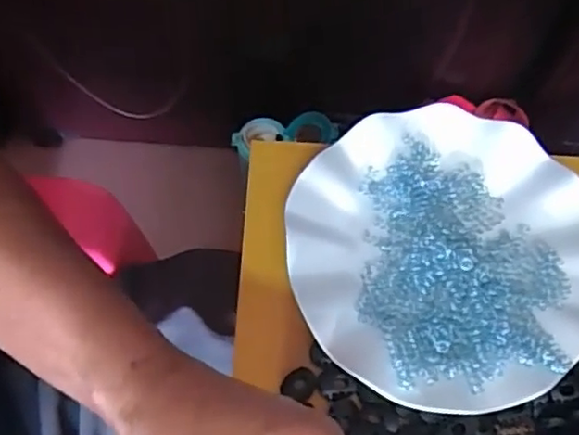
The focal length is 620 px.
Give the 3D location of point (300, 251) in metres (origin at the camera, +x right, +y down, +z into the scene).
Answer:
(0.007, 0.020, 0.367)

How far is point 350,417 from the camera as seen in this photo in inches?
13.43

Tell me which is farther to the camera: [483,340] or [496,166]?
[496,166]

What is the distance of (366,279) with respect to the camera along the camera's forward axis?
1.231ft

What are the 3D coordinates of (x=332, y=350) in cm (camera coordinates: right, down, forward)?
(2.4, 7.5, 34.9)

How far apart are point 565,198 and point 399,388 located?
157 mm

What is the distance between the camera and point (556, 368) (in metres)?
0.34

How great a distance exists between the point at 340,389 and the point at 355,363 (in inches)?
0.70

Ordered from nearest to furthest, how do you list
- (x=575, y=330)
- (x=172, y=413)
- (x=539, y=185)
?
(x=172, y=413) < (x=575, y=330) < (x=539, y=185)

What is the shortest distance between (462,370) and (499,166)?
13.6cm

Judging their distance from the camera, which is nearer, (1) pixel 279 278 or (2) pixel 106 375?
(2) pixel 106 375

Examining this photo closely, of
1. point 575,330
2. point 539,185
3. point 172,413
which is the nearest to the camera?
point 172,413

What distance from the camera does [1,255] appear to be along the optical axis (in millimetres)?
299

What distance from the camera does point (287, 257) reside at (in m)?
0.36

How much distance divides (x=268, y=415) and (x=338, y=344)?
0.11 meters

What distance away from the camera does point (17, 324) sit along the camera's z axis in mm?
297

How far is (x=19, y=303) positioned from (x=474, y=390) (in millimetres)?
238

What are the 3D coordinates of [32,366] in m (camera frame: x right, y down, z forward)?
(-0.125, 0.072, 0.302)

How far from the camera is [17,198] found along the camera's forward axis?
0.32 meters

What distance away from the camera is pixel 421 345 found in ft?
1.15

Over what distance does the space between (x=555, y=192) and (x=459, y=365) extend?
0.13 metres

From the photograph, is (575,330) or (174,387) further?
(575,330)

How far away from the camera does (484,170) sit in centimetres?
39.9
